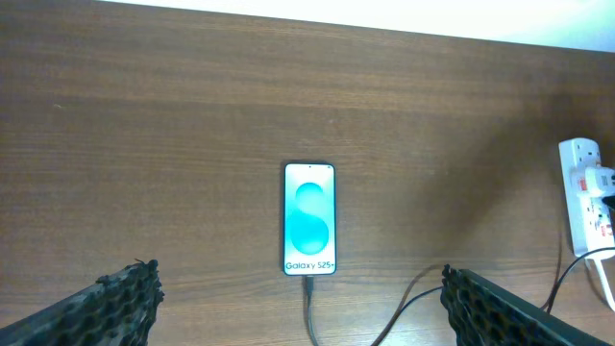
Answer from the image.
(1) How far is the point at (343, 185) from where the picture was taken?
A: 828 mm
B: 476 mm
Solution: B
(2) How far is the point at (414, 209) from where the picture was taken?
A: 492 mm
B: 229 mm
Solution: A
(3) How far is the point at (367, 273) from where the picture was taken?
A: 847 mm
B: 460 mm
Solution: B
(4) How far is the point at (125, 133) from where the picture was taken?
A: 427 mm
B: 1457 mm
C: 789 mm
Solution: A
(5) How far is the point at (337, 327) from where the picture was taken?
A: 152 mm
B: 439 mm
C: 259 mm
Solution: B
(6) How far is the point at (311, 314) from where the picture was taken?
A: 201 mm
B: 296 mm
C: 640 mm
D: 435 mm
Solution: D
